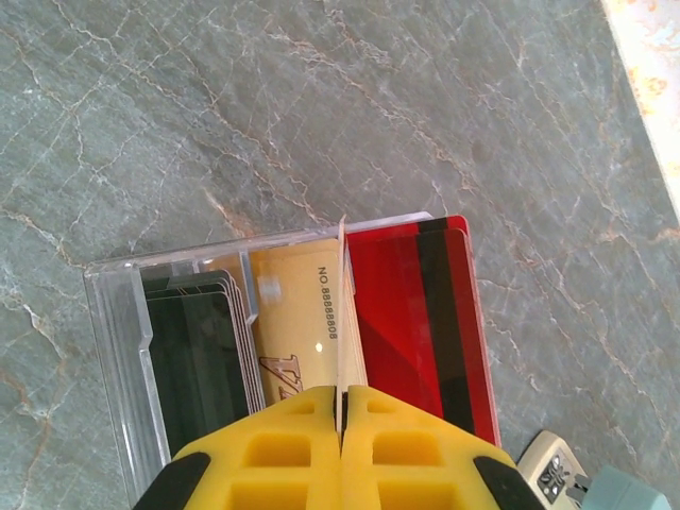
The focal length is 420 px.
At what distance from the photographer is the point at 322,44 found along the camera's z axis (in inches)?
8.02

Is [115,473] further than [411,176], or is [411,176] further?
[411,176]

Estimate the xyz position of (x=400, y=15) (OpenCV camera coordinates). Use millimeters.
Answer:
(35, -130, 224)

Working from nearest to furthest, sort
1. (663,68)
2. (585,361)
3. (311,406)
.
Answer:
(311,406)
(585,361)
(663,68)

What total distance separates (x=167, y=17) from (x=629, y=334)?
35.2 cm

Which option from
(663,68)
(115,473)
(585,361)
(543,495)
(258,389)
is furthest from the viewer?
(663,68)

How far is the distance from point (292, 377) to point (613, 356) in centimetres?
25.9

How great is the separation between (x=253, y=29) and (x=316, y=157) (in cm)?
6.4

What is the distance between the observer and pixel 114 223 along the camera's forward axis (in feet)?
0.54

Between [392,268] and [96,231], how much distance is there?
4.53 inches

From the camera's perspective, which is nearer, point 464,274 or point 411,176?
point 464,274

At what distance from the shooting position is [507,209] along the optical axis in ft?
0.83

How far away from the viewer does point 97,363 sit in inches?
6.30

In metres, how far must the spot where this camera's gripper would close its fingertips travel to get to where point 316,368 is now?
0.06

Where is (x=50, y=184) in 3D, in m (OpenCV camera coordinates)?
(-0.107, -0.027, 0.155)

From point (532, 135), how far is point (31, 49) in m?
0.26

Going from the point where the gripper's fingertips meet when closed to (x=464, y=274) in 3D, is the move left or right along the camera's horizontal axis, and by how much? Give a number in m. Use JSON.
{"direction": "right", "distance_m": 0.044}

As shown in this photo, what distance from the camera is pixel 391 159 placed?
0.22 m

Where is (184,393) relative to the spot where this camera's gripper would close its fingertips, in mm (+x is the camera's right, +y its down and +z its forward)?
(-52, 12, 48)

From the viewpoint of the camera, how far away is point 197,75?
17.8 cm

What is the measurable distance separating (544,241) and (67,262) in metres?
0.26

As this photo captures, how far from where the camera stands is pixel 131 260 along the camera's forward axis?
16.5 cm

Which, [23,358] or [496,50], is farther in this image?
[496,50]

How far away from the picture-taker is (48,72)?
0.510 feet

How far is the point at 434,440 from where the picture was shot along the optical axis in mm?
68

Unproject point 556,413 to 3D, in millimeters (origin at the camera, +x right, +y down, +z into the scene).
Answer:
(143, 102, 268)

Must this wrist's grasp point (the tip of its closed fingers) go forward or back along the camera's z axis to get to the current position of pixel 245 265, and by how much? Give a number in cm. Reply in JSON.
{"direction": "forward", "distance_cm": 4.4}
